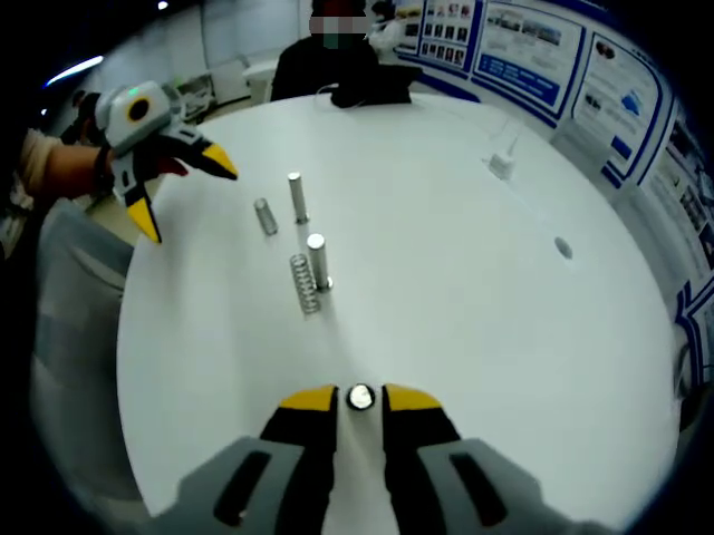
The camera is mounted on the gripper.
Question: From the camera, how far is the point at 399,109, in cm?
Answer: 47.7

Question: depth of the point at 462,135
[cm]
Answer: 41.8

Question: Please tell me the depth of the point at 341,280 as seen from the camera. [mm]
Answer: 204

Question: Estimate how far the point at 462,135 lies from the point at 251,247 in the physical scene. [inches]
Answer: 18.9

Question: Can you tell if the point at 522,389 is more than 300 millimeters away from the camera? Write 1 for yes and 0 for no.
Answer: 0

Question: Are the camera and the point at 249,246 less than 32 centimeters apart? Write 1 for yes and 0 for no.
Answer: 1

